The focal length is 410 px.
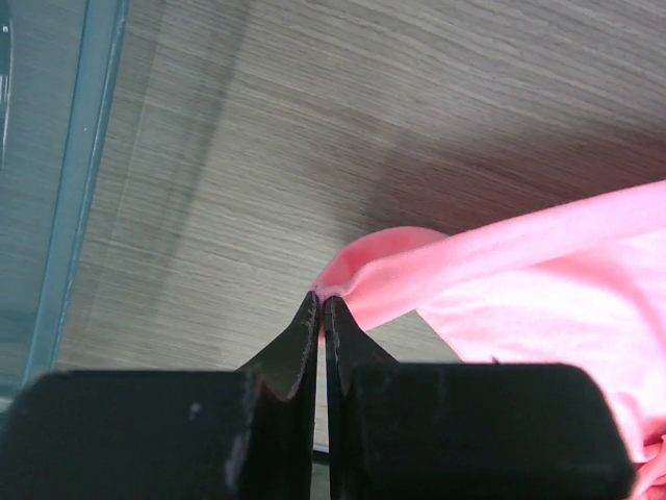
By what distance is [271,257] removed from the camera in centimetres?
24.2

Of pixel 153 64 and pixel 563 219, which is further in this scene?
pixel 563 219

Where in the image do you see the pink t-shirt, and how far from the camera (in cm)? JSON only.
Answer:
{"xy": [500, 281], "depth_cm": 26.5}

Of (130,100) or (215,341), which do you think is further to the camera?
(215,341)

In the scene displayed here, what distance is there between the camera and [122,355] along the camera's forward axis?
0.878 ft

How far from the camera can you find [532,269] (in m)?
0.262

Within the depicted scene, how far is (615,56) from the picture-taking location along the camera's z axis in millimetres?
204

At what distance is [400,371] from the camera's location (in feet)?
0.113

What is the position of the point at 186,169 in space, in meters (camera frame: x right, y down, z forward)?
(-0.079, -0.044, 0.219)

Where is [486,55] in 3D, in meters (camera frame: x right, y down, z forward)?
(0.076, -0.098, 0.201)

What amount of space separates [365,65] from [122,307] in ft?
0.661

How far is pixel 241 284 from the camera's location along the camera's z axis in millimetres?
249

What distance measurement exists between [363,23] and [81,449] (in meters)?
0.207

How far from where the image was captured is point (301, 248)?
0.788 ft

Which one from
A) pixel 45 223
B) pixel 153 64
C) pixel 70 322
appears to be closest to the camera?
pixel 153 64

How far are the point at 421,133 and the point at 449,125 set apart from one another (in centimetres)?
1.5

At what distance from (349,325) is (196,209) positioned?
150 mm

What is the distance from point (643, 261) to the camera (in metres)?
0.266
